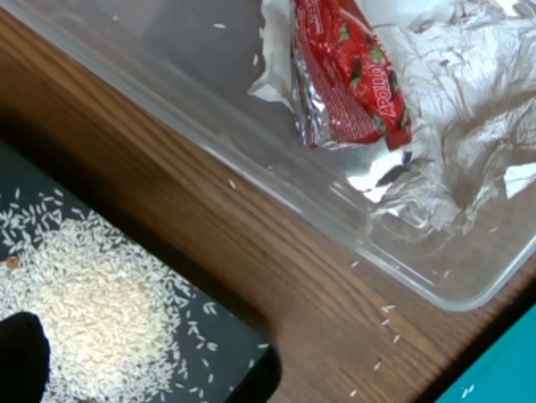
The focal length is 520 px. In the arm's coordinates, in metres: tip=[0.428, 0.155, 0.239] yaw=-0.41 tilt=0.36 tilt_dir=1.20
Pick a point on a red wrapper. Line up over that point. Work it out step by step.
Red wrapper: at (352, 109)
Where the gripper would land: (298, 191)
Error right in the image ~ 0.028 m
Error up in the image ~ 0.043 m
Image right, in the arm's axes = (cos(yaw), sin(yaw)) = (cos(-0.41), sin(-0.41)) = (0.917, -0.399)
Image up, in the arm's axes = (-sin(yaw), cos(yaw)) = (0.399, 0.917)
Move = error right * image right + error up * image up = 0.028 * (0.917, -0.399) + 0.043 * (0.399, 0.917) = (0.043, 0.028) m
Goal = tip + move = (0.428, 0.155) + (0.043, 0.028) = (0.471, 0.183) m
Distance to move = sqrt(0.043**2 + 0.028**2) = 0.051 m
Lined up before the move (within 0.02 m)? 0.051 >= 0.02, so no
